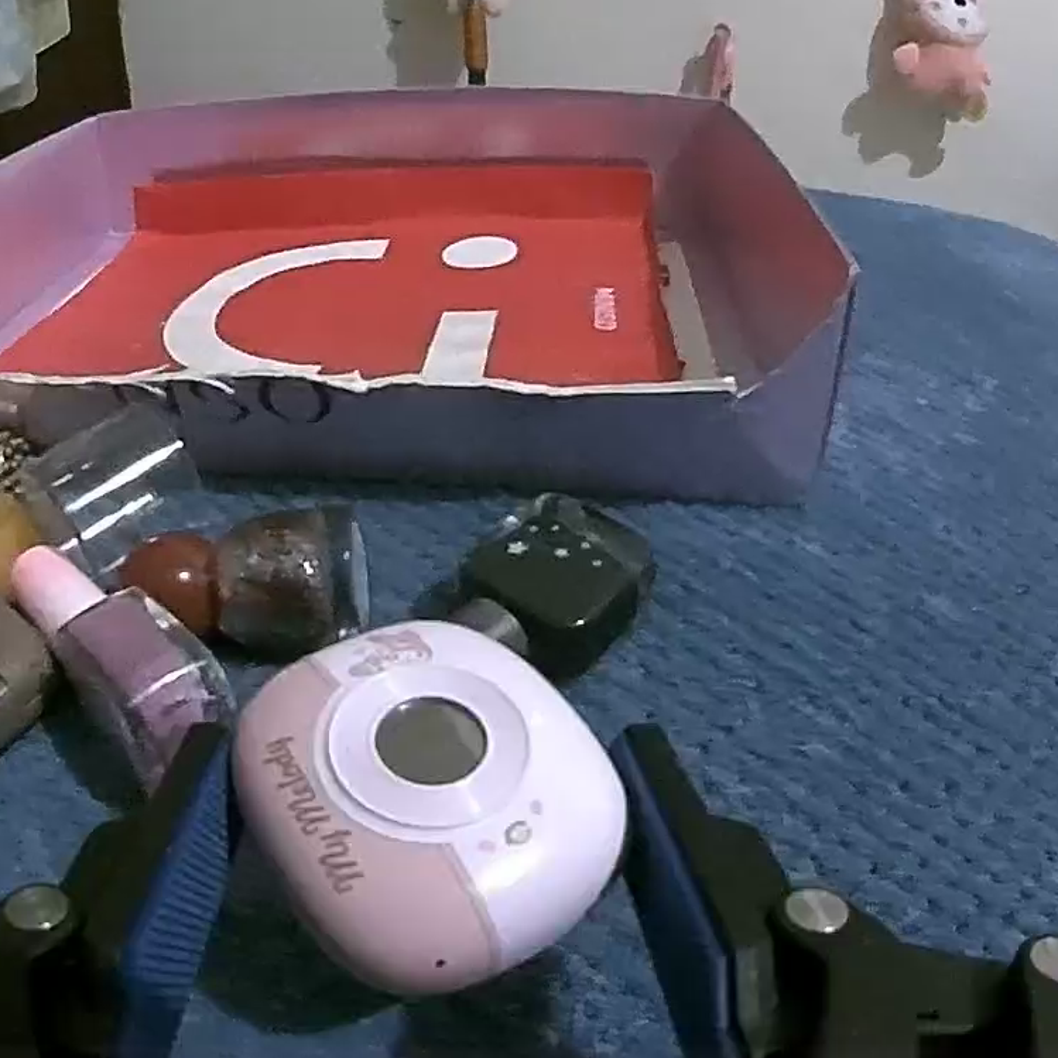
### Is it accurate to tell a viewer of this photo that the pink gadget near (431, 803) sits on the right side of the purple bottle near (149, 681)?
yes

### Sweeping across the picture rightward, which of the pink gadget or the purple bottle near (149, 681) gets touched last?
the pink gadget

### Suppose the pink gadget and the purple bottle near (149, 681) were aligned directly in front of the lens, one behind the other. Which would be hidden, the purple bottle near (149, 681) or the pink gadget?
the purple bottle

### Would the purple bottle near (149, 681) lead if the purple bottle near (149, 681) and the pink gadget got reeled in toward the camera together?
no

